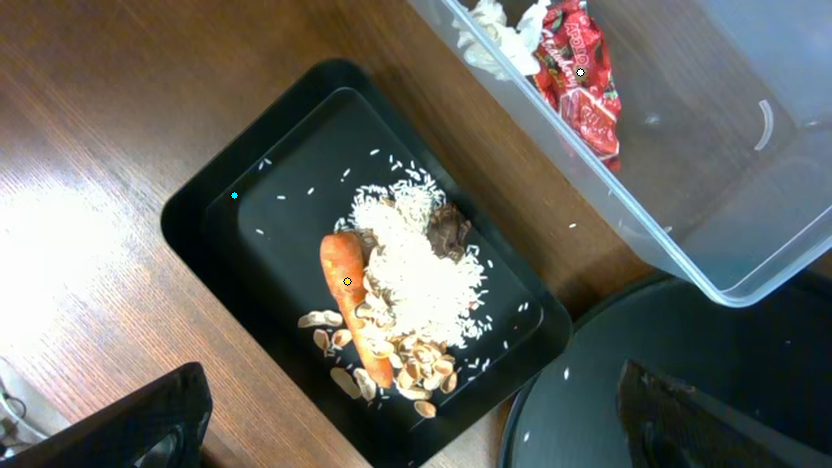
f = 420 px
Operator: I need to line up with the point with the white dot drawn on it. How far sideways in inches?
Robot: right by 4.8
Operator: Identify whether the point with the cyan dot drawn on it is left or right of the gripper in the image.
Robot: left
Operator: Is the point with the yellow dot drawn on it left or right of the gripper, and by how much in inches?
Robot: left by 2.0
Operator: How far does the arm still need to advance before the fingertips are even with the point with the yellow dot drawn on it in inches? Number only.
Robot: 7.9
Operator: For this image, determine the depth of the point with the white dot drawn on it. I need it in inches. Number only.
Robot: 12.3
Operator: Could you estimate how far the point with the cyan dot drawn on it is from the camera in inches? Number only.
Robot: 13.1
